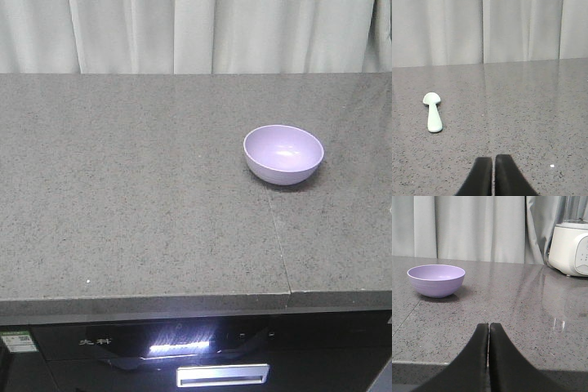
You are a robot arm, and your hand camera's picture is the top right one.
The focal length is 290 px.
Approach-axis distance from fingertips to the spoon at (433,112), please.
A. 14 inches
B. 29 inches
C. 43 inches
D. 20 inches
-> A
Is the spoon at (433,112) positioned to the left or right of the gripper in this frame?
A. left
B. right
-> A
